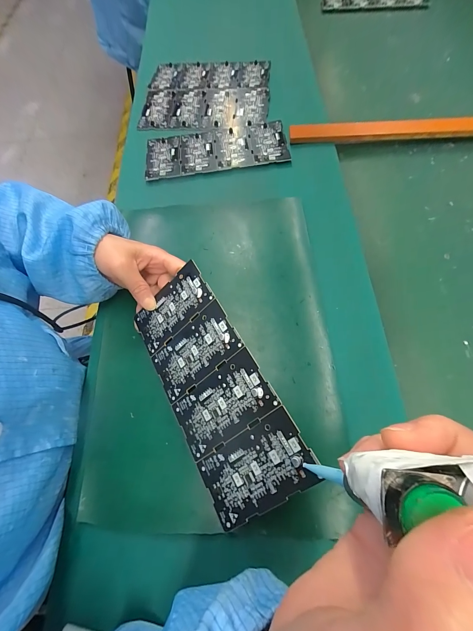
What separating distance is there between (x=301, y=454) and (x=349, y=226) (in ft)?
0.972

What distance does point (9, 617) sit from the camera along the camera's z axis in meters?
0.158

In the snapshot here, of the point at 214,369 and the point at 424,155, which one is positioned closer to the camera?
the point at 214,369

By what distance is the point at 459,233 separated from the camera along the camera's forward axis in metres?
0.353

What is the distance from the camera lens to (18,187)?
1.006 feet

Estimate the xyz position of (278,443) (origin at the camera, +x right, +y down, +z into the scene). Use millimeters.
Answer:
(32, 99, 197)

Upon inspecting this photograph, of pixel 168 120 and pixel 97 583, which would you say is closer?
pixel 97 583

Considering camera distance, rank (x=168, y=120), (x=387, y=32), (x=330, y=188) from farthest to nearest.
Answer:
(x=387, y=32) → (x=168, y=120) → (x=330, y=188)

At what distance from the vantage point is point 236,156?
1.366ft

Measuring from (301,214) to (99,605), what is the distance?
1.513ft

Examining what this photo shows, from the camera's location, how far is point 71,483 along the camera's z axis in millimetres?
253

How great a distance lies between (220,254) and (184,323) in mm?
129

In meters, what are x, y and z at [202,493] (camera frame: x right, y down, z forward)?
(-0.033, 0.171, 0.245)

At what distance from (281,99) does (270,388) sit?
73.5cm

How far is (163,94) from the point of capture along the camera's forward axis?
1.633ft

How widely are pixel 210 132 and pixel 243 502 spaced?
51.8 cm

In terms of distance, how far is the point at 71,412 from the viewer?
25.0cm

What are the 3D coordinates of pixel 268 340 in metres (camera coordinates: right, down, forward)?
(0.037, 0.030, 0.303)

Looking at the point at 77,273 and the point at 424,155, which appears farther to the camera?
the point at 424,155

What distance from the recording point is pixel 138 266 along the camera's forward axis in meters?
0.286

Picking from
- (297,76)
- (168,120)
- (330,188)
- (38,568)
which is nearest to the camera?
(38,568)

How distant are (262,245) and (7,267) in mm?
284

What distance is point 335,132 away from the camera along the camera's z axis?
1.380 feet
